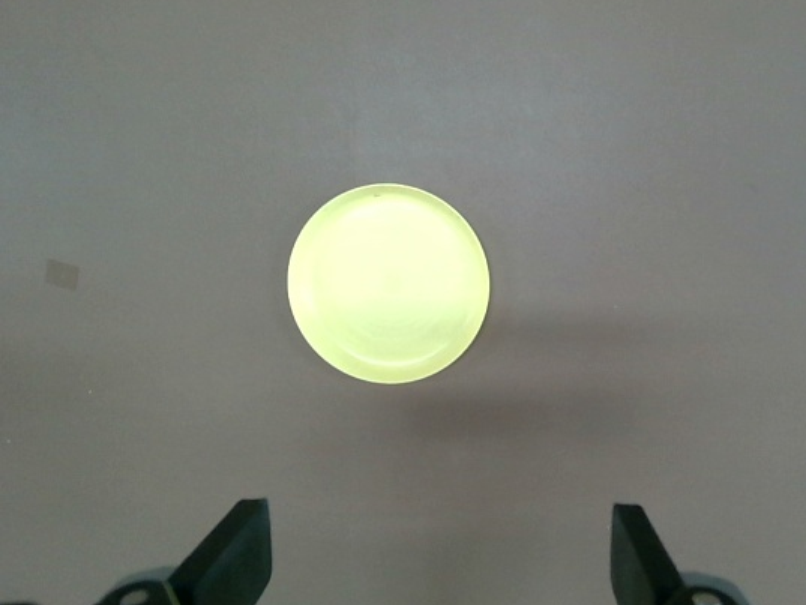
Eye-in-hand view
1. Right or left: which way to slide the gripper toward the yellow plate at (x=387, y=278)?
left
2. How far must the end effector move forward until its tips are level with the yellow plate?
0.395 m
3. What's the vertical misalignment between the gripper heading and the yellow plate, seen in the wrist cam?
0.039 m up
